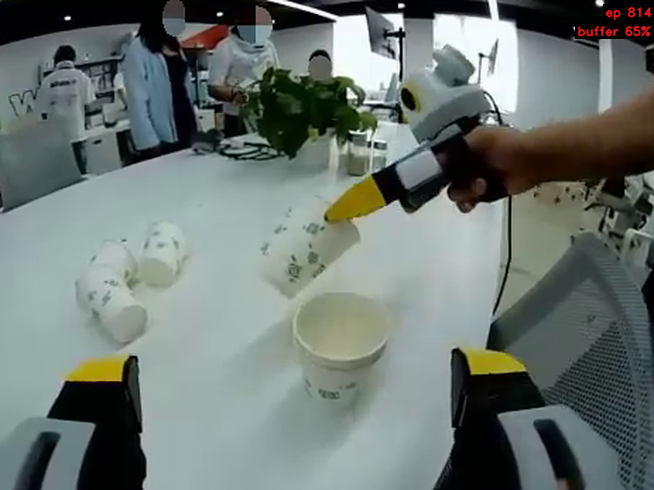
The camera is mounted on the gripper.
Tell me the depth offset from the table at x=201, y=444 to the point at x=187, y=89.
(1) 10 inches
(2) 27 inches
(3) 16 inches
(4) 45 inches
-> (4)
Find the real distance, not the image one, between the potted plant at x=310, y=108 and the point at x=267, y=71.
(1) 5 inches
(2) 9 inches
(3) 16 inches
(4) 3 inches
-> (2)
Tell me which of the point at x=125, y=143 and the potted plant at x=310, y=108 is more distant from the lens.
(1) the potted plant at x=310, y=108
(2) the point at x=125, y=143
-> (2)
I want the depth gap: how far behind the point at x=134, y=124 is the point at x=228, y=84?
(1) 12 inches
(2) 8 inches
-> (2)
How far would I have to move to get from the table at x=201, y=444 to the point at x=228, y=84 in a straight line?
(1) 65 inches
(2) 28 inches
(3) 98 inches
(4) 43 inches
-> (1)
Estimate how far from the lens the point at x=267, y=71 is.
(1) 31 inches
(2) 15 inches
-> (1)
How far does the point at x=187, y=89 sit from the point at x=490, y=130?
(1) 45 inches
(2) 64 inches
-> (2)
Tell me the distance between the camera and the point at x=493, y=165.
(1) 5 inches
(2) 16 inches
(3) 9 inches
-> (3)
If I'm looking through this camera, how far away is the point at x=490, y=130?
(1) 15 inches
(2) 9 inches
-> (2)
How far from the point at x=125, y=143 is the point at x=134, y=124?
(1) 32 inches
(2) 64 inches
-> (2)
